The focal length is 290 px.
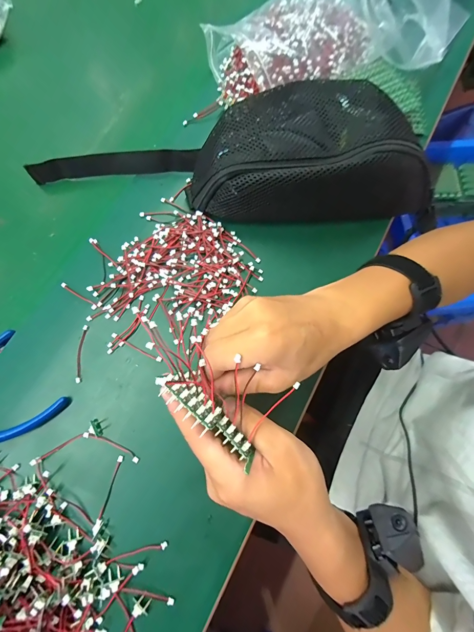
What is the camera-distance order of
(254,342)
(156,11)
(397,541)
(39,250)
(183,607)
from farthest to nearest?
(156,11) → (39,250) → (183,607) → (397,541) → (254,342)

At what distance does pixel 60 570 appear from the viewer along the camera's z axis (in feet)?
0.783

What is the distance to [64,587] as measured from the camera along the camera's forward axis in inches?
9.18

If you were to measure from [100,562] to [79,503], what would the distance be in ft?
0.166

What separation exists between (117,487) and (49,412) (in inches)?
3.71

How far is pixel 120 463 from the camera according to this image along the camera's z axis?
27.1 centimetres

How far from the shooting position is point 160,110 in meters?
0.843

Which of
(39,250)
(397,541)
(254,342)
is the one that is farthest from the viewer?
(39,250)

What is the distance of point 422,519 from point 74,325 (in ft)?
1.330

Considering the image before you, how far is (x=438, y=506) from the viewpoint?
33.1 centimetres

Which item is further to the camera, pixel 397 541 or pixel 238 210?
pixel 238 210

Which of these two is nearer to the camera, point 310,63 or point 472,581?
point 472,581

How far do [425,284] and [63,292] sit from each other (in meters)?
0.352

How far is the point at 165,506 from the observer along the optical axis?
0.872ft

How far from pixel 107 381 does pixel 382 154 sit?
0.346 metres

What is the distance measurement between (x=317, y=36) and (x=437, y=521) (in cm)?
56.9

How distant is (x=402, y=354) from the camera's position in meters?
0.263

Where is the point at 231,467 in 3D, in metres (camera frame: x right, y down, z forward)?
(-0.004, 0.097, 0.188)

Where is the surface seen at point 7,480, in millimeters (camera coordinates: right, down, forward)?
(-209, 150, 266)

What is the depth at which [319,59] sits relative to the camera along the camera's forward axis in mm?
366

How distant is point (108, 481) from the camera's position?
0.268m

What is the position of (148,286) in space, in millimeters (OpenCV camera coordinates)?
(-95, -32, 314)

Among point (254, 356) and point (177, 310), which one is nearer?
point (254, 356)
